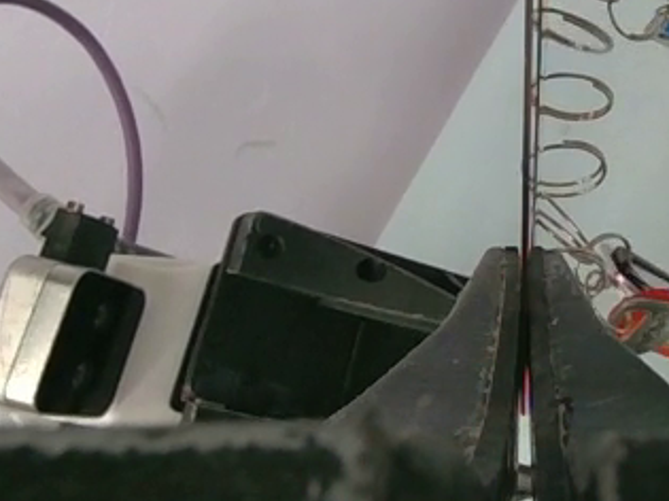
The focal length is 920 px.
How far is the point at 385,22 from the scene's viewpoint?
0.84 m

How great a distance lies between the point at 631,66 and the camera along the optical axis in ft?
2.02

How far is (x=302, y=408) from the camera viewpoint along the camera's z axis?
28.5 centimetres

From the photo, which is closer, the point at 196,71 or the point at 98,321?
the point at 98,321

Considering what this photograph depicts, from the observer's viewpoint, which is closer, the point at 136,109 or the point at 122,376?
the point at 122,376

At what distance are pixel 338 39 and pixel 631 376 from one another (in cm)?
77.3

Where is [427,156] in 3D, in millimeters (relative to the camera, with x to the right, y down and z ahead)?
(85, -84, 817)

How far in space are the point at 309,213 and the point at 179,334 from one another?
601 mm

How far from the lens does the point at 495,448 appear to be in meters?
0.07

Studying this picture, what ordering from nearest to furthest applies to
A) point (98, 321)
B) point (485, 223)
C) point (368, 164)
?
point (98, 321) < point (485, 223) < point (368, 164)

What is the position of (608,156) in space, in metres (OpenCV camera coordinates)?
(0.186, -0.064, 0.601)

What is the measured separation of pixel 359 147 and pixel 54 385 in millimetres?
619

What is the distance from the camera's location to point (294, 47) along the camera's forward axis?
0.82 metres

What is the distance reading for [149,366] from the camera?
0.29 m

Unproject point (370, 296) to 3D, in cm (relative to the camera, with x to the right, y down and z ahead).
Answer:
(1.3, 1.4, 29.6)

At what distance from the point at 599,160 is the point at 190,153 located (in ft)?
1.25

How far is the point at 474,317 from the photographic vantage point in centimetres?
10.8

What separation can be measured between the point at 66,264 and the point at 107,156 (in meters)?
0.54

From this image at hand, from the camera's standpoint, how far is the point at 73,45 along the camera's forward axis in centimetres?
77.5

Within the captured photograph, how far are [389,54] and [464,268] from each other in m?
0.25

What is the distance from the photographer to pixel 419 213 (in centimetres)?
79.1

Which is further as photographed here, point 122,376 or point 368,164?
point 368,164

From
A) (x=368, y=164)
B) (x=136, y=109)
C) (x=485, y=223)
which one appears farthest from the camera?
(x=368, y=164)
